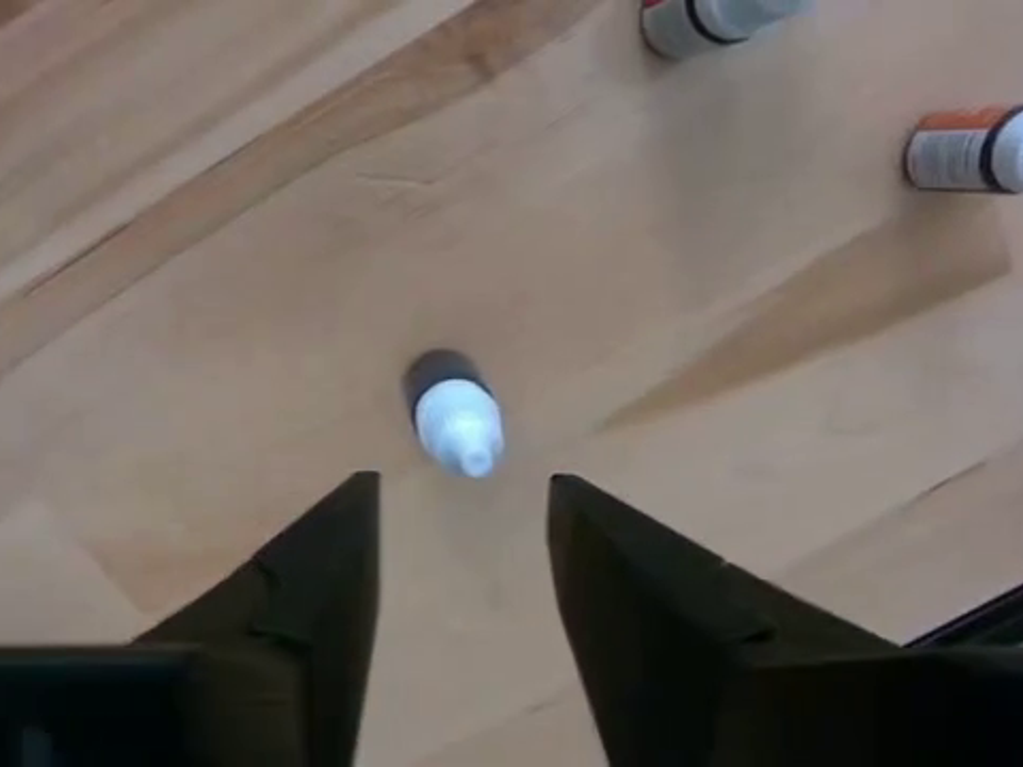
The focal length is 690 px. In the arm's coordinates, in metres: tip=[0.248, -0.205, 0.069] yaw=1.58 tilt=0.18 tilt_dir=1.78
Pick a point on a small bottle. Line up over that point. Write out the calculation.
Small bottle: at (457, 414)
Going straight down, the gripper lands at: (431, 429)
Offset right in the picture ≈ 0.005 m
Offset up in the picture ≈ 0.004 m
Picture right, in the arm's axes = (cos(yaw), sin(yaw)) = (cos(1.58), sin(1.58)) = (-0.009, 1.000)
Picture up, in the arm's axes = (-sin(yaw), cos(yaw)) = (-1.000, -0.009)
Move = offset right × picture right + offset up × picture up = 0.005 × (-0.009, 1.000) + 0.004 × (-1.000, -0.009) = (-0.004, 0.005) m
New position = tip + move = (0.248, -0.205) + (-0.004, 0.005) = (0.244, -0.200) m
Length of the move = √((-0.004)² + 0.005²) = 0.006 m
Lined up already (within 0.02 m)? 0.006 < 0.02, so yes
